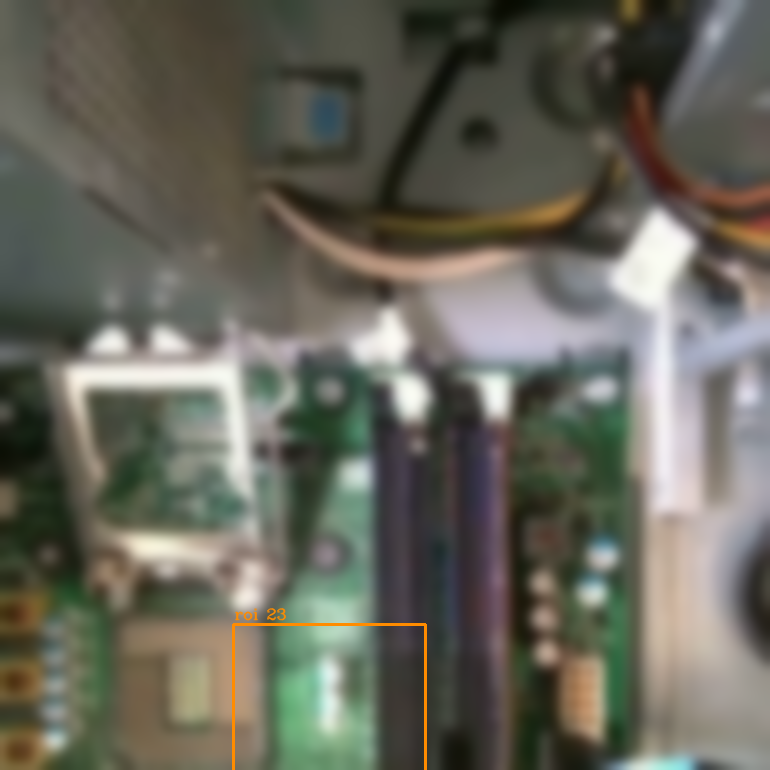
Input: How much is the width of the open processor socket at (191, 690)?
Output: 0.040 metres
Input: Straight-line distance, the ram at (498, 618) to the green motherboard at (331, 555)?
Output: 0.051 metres
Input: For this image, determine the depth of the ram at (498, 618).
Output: 0.199 metres
